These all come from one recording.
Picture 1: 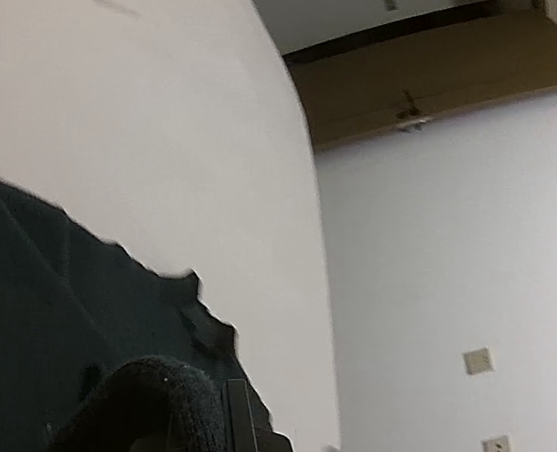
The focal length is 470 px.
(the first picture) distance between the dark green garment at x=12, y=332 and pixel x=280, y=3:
3.6 m
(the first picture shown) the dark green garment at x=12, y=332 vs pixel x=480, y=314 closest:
The dark green garment at x=12, y=332
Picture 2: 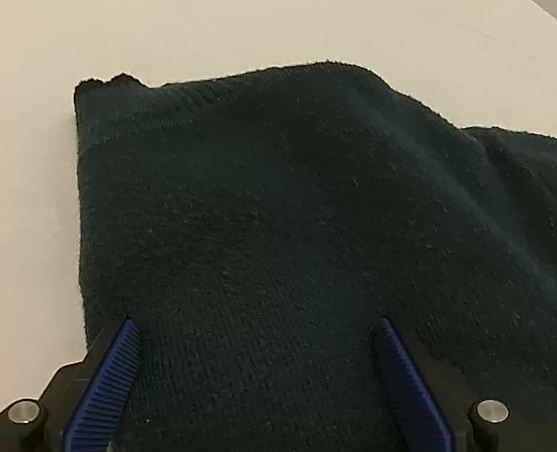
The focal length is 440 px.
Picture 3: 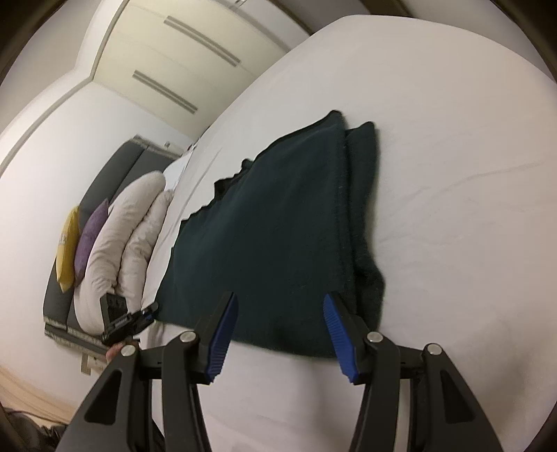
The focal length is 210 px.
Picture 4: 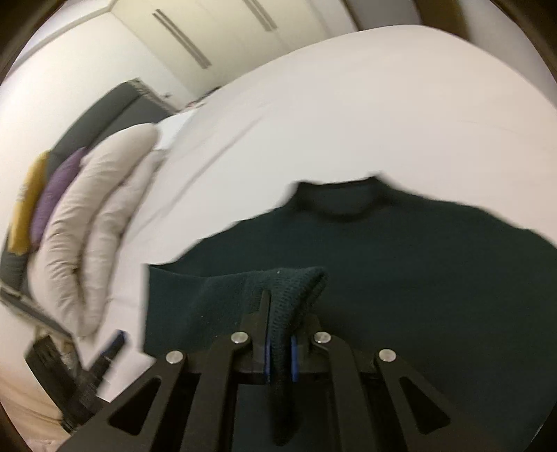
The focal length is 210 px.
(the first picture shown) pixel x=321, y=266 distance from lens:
1.1 m
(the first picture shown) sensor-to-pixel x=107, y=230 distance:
0.4 m
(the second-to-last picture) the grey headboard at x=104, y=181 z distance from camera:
1.4 m
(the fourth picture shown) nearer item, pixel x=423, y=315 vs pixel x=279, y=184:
Pixel x=423, y=315
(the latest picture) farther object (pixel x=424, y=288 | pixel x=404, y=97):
Pixel x=404, y=97
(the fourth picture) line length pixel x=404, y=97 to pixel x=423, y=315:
0.3 m
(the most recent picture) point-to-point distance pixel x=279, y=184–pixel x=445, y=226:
0.2 m
